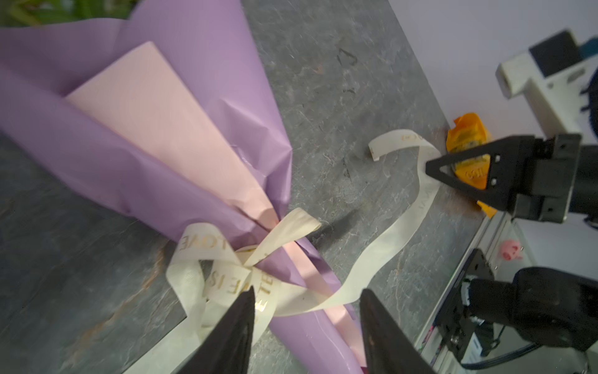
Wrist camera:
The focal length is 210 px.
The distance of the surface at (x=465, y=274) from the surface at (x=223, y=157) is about 45.6 cm.
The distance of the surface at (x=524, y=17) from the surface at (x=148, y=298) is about 71.2 cm.
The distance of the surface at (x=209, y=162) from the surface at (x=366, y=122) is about 27.9 cm.
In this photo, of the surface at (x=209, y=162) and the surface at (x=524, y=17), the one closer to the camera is the surface at (x=209, y=162).
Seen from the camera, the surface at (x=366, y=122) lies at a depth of 36.0 cm.
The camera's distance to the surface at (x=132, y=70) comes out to 14.3 cm.
